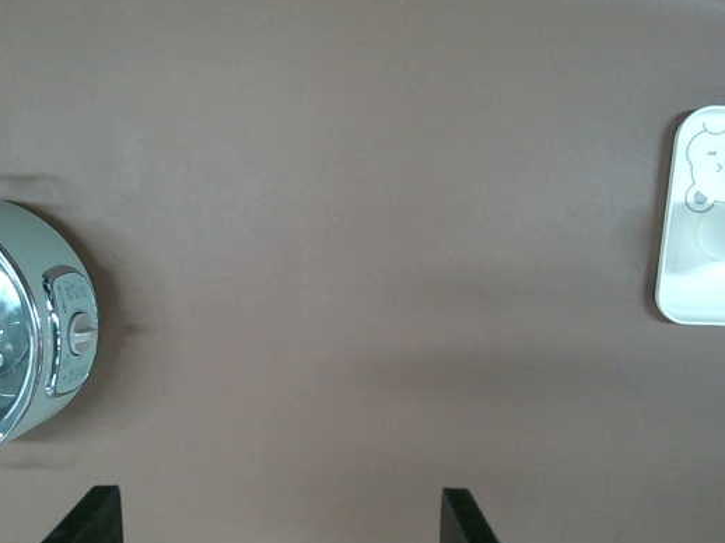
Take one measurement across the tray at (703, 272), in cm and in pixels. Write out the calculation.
Physical span ≈ 22.2 cm
Edge pixels: (706, 107), (706, 325)
Apparent span = 325 - 107 = 218 px
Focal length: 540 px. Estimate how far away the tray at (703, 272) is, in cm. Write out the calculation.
Distance from the camera = focal length × physical span / apparent span = 540 × 22.2 / 218 = 55.0 cm
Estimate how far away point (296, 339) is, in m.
0.59
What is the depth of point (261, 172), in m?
0.56
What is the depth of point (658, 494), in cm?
60.3
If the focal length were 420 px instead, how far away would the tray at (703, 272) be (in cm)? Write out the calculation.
Distance from the camera = focal length × physical span / apparent span = 420 × 22.2 / 218 = 42.8 cm
